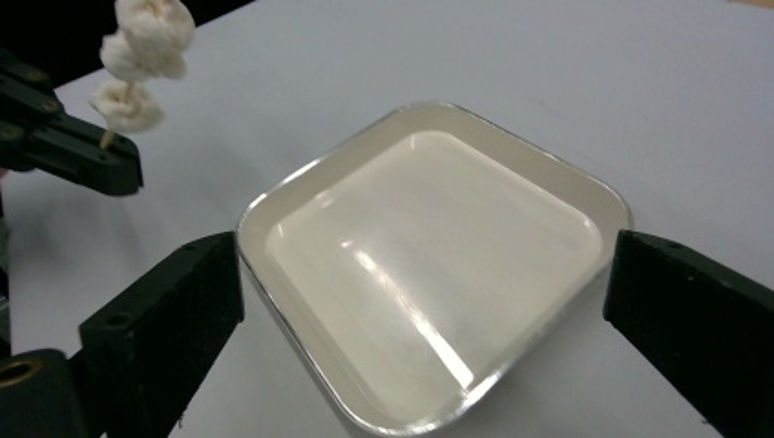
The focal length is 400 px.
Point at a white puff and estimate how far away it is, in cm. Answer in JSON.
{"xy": [121, 101], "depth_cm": 15.1}
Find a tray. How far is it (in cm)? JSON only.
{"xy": [428, 241], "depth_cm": 19.9}
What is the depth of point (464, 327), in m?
0.167
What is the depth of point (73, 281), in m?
0.229
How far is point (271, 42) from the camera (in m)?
0.389
